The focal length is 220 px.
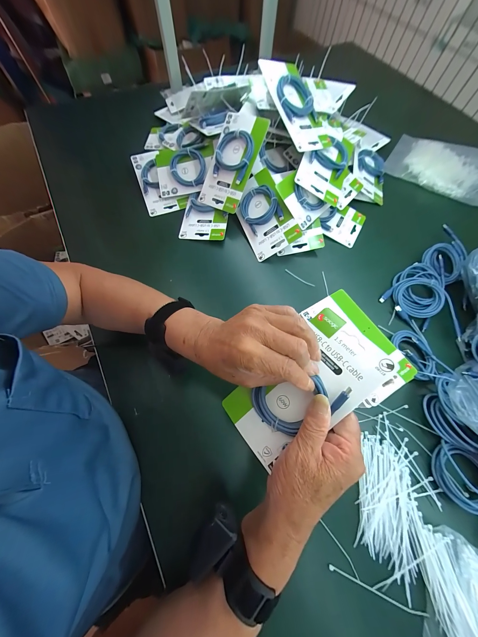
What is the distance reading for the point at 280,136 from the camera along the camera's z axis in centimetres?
47.9

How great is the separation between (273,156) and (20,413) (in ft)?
1.961

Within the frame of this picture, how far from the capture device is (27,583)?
0.145 m

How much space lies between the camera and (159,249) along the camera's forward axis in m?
0.520

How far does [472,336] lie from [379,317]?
14.7 cm

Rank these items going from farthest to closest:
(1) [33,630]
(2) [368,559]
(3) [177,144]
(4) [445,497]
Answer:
(3) [177,144] → (4) [445,497] → (2) [368,559] → (1) [33,630]

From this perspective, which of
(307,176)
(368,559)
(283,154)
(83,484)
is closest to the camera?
(83,484)

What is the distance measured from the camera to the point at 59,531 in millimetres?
174

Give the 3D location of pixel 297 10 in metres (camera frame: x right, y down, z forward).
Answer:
(0.423, -2.222, 1.616)

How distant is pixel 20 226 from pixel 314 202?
91.7 cm

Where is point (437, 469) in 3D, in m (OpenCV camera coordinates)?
(0.286, 0.217, 0.323)

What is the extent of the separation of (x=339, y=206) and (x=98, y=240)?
55.2cm

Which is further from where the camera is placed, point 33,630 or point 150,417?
point 150,417

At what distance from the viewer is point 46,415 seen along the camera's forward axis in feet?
0.691

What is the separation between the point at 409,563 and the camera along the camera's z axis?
0.906ft

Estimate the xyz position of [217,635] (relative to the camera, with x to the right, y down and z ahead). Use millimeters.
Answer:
(-19, 279, 197)

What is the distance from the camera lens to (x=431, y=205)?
0.534 meters

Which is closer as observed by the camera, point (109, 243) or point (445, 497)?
point (445, 497)

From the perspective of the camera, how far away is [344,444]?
0.213 meters

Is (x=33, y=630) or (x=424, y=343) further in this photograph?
(x=424, y=343)

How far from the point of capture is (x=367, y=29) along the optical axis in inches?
51.43

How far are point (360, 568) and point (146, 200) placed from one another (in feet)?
2.414

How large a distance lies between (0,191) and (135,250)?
992 mm
